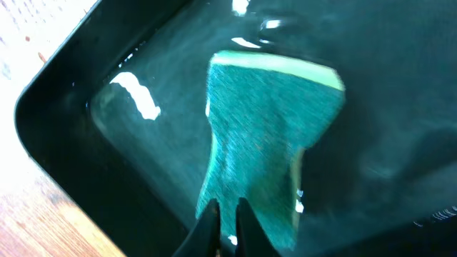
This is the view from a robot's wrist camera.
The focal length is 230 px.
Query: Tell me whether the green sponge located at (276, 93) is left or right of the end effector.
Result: Right.
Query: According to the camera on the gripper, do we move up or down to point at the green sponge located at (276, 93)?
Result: Up.
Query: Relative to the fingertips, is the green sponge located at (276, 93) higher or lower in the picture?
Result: Higher.
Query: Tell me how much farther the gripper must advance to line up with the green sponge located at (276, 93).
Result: 2.4 centimeters.
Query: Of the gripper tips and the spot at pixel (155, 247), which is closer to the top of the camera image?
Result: The gripper tips.
